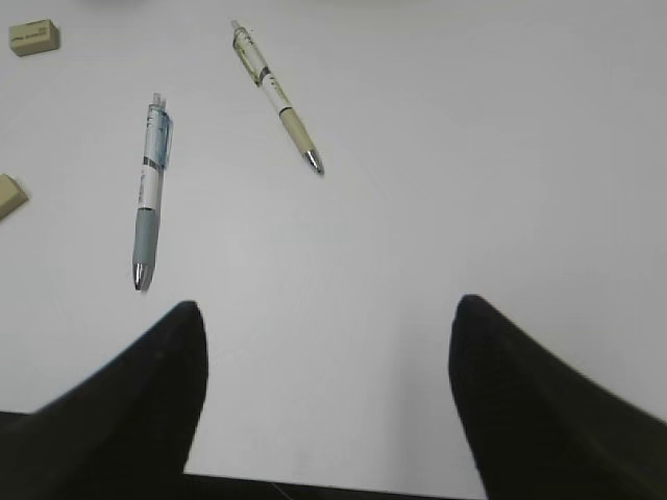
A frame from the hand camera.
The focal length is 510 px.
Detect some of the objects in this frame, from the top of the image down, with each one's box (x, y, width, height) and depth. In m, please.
- small tan block: [9, 19, 51, 37]; 0.390 m
- beige and white pen: [231, 20, 93, 155]; 0.387 m
- blue and white pen: [132, 94, 39, 197]; 0.367 m
- small tan block: [0, 174, 28, 46]; 0.348 m

